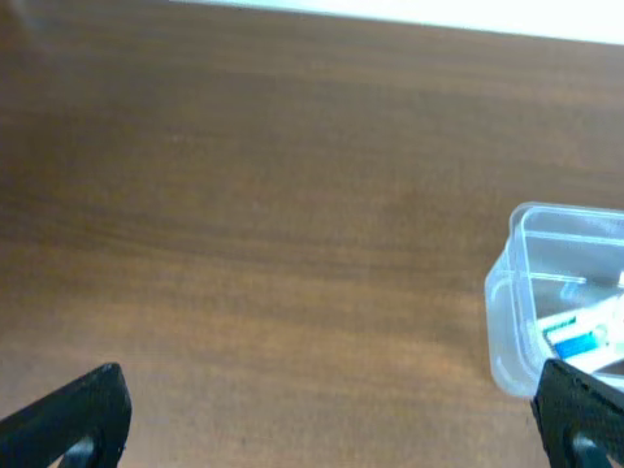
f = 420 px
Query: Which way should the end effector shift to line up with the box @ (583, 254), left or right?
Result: right
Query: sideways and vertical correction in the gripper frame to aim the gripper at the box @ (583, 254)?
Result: right by 0.212 m, down by 0.102 m
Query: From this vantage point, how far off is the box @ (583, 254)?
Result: 0.362 m
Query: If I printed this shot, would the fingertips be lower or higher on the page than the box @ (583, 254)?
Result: lower
